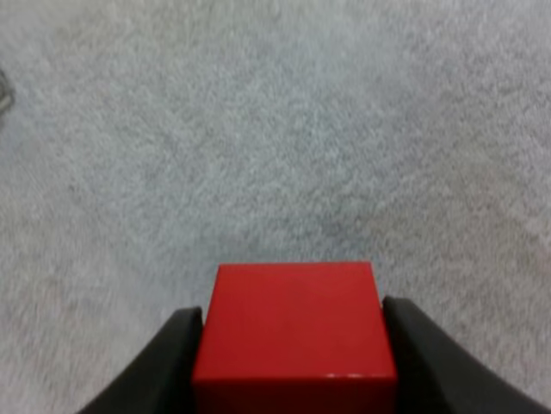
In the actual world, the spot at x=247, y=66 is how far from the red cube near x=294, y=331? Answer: about 19.2 cm
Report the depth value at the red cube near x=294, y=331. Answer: about 10.8 cm
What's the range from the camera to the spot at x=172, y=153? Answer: about 26.7 cm
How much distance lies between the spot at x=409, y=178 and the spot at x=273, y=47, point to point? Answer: about 9.7 cm
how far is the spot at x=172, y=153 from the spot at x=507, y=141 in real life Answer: about 16.1 cm
